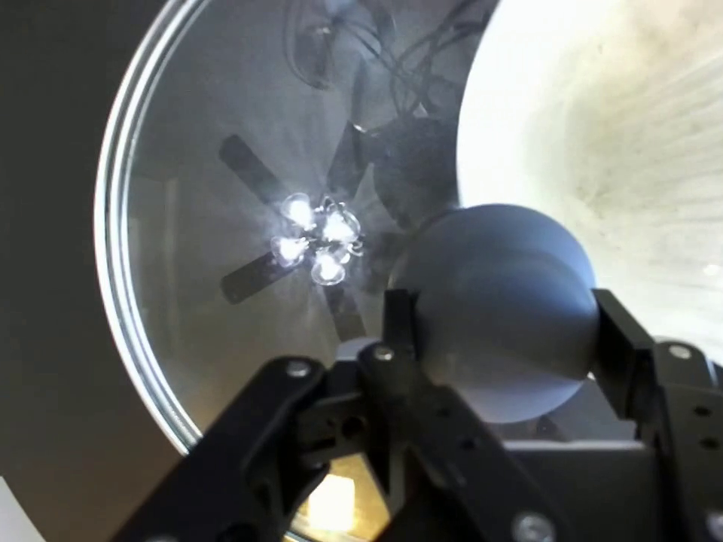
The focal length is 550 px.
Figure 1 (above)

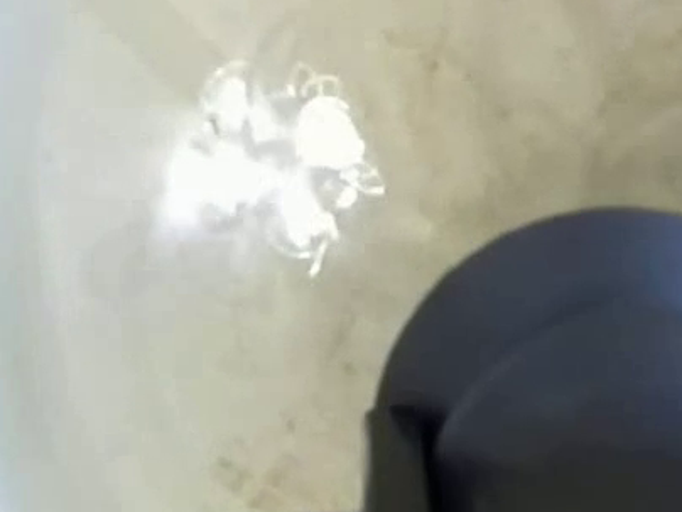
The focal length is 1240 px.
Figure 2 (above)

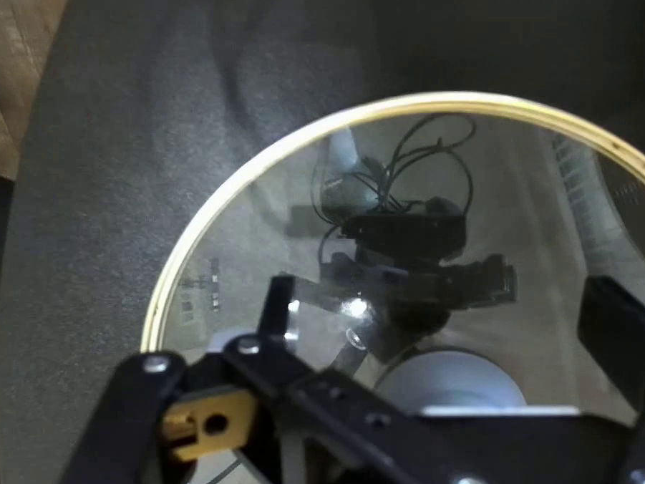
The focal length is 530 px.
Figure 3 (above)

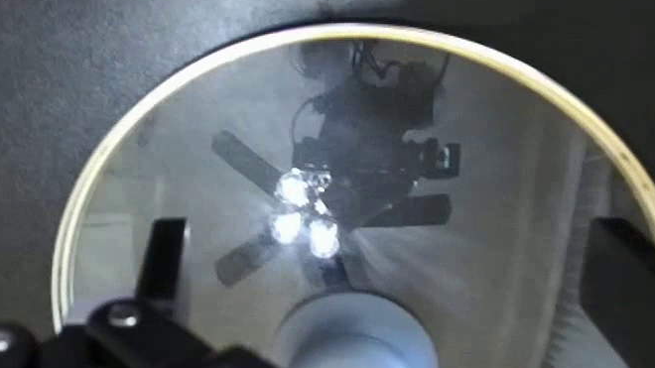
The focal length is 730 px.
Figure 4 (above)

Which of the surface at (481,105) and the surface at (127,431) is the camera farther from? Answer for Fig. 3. surface at (481,105)
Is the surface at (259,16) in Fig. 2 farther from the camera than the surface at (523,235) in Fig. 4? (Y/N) N.
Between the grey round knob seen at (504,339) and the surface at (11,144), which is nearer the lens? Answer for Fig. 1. grey round knob seen at (504,339)
